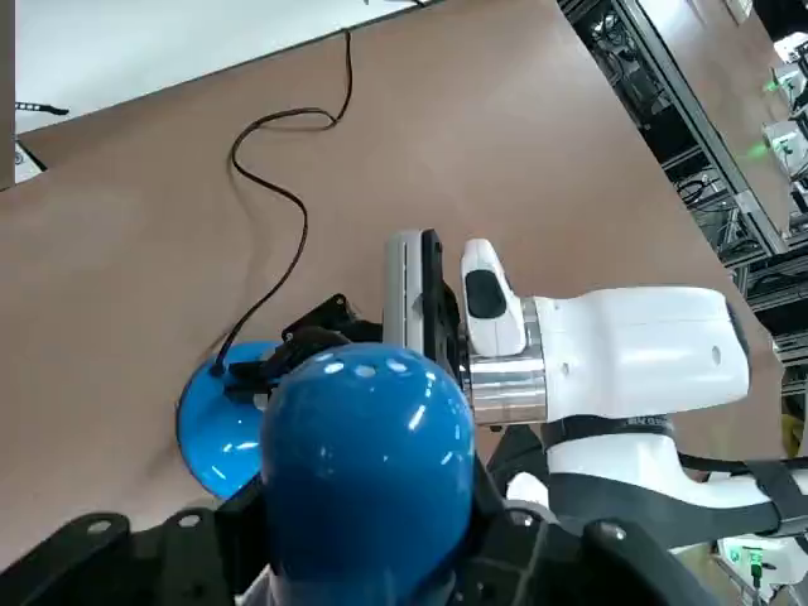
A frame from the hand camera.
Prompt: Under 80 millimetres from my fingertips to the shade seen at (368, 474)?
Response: yes

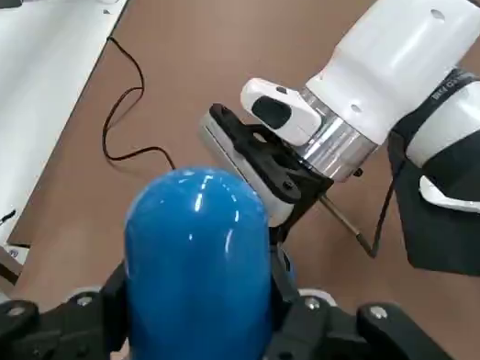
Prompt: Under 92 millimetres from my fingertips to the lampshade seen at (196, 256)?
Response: yes

